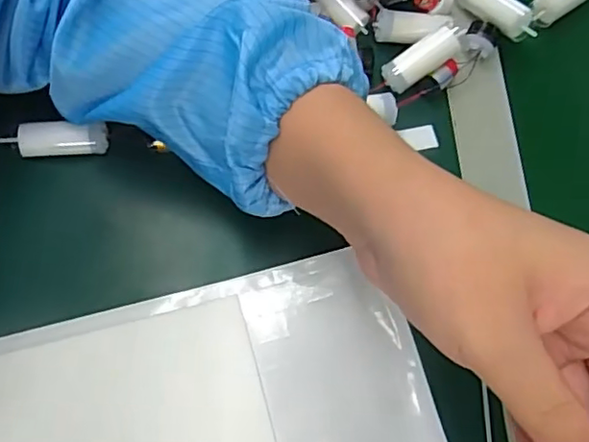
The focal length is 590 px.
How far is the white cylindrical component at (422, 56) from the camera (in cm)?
37.0
